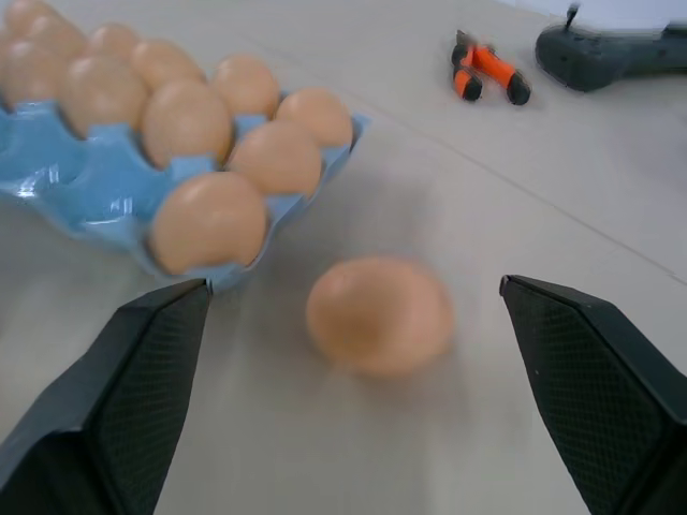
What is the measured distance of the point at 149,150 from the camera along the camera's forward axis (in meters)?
0.198

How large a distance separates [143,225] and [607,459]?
15.9cm

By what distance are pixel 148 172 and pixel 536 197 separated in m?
0.216

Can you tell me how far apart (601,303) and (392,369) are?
8.4cm

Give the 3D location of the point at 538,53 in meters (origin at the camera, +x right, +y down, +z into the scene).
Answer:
(0.190, -0.193, 0.398)

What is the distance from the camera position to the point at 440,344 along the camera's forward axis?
0.150 metres

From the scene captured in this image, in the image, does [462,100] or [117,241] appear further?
[462,100]

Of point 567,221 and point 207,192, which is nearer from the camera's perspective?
point 207,192

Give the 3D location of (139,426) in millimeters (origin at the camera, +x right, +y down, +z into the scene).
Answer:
(-30, 26, 63)

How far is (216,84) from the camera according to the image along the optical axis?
21.7cm

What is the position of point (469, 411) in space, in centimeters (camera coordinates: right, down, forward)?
(4.8, 5.6, 15.3)

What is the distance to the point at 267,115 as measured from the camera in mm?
230

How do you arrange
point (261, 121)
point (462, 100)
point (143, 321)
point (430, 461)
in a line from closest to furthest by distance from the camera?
point (143, 321), point (430, 461), point (261, 121), point (462, 100)

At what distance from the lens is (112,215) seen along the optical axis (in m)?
0.189

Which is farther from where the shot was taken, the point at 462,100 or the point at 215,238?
the point at 462,100

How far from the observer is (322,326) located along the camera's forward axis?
5.85 inches

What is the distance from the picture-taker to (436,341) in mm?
147

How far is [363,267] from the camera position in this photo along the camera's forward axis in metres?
0.153

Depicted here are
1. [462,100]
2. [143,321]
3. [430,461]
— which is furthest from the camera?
[462,100]

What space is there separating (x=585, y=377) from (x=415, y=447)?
0.088 meters

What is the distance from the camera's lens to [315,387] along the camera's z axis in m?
0.160

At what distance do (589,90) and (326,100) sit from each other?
0.288 metres

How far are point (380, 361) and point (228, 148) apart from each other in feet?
0.418
